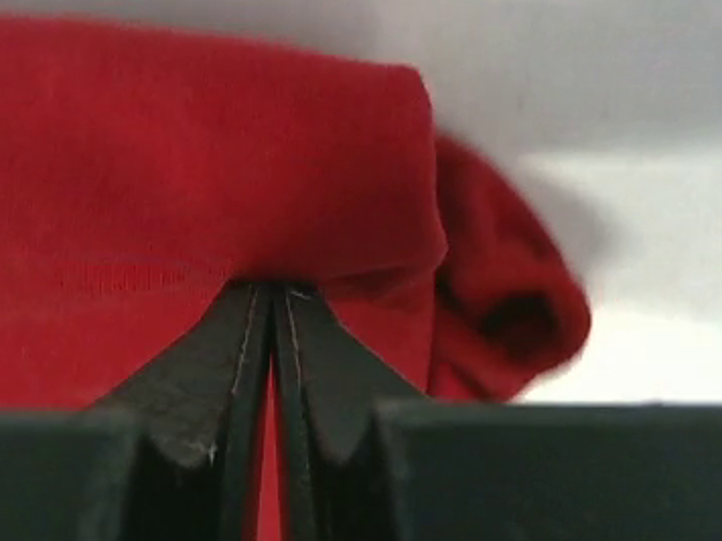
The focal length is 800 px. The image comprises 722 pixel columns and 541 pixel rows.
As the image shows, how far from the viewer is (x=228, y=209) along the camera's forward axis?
0.141 metres

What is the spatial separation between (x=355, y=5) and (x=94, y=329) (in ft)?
0.302

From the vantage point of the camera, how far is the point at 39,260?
0.535 ft

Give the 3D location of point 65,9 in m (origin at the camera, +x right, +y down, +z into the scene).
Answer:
(-0.059, -0.052, 0.151)

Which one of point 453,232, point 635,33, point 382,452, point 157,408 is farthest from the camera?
point 453,232

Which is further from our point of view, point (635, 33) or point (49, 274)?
point (49, 274)

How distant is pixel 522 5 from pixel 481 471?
111mm

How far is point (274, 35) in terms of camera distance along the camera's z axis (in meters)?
0.145

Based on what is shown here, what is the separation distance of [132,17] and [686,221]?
11.4 cm

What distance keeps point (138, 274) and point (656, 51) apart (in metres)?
0.104

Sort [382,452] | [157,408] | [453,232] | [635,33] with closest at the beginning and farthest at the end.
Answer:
[382,452], [157,408], [635,33], [453,232]

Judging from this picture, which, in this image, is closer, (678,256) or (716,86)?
(716,86)

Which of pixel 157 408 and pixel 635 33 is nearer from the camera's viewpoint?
pixel 157 408

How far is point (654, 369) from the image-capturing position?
0.191 meters

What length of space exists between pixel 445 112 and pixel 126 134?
5.9 centimetres

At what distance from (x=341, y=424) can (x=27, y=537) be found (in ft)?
0.156

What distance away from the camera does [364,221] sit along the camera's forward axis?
0.459 feet

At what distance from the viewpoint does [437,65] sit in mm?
142

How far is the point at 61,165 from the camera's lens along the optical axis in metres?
0.146

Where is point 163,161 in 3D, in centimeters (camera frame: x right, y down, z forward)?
(-3.5, -2.0, 13.9)

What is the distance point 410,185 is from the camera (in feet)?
0.451

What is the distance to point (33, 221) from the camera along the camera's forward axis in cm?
15.7

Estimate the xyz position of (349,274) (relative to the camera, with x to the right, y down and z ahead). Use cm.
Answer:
(-0.2, 0.0, 14.7)
